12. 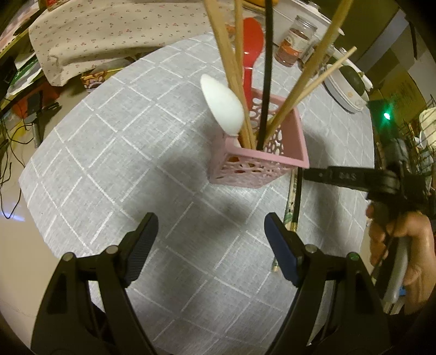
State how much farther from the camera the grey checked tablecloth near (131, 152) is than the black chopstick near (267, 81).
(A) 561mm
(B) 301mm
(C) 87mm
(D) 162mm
C
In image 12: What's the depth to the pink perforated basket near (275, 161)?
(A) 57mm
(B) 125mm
B
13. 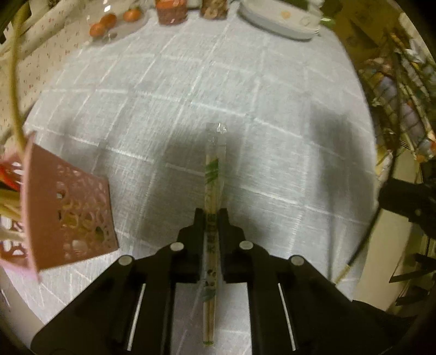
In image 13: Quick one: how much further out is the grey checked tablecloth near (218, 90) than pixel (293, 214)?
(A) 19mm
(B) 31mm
B
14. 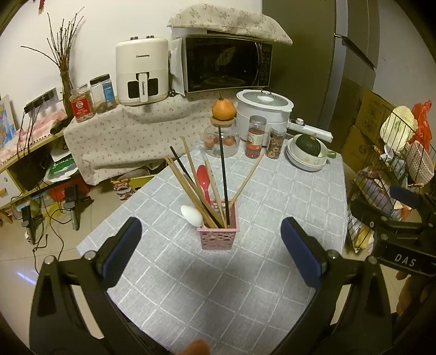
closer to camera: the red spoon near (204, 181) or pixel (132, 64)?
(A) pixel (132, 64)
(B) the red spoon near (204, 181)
B
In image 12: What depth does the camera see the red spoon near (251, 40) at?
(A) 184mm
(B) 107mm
B
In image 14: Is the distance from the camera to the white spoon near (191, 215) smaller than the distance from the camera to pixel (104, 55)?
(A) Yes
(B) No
A
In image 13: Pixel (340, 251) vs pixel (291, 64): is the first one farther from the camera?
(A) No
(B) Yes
A
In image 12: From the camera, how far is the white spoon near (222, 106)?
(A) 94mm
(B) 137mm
A
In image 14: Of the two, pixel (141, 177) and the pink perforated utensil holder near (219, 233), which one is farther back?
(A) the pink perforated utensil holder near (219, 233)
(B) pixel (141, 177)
B
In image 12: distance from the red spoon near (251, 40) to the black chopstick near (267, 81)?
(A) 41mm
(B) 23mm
A
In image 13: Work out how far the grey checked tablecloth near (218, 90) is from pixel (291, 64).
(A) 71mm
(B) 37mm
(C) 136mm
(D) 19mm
C
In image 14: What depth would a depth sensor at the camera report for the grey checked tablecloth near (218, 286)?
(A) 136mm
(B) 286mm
B
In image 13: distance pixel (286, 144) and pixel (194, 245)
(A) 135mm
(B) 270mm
A
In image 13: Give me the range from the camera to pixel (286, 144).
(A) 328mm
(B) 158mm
B
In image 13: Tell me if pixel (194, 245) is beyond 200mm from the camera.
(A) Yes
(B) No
B
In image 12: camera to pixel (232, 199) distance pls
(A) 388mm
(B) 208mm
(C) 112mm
B
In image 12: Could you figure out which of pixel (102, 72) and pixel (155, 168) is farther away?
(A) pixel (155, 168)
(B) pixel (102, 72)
B
